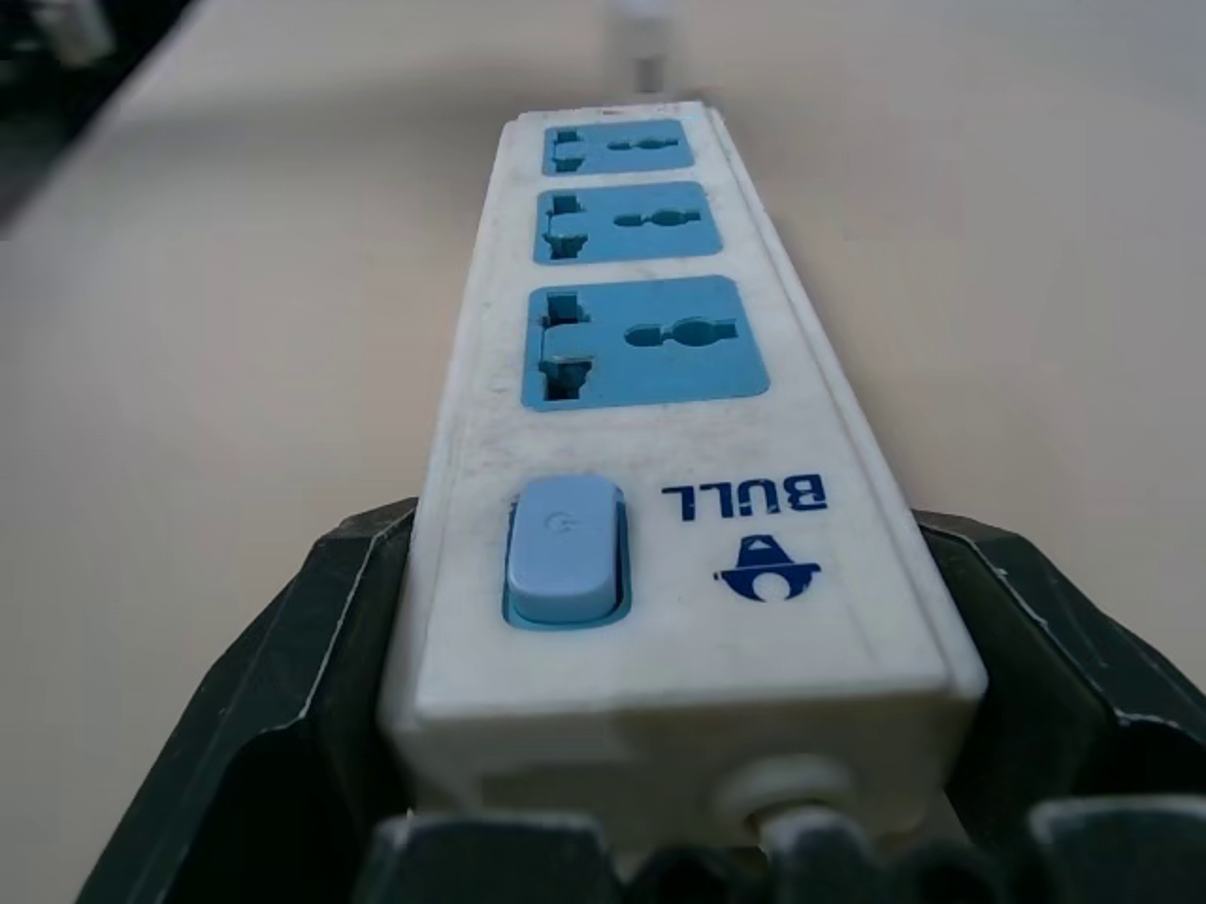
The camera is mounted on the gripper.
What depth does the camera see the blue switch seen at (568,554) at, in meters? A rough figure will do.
0.07
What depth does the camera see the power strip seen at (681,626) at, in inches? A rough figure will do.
3
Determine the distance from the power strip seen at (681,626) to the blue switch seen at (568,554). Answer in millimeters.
13
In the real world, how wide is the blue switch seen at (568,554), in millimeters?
11
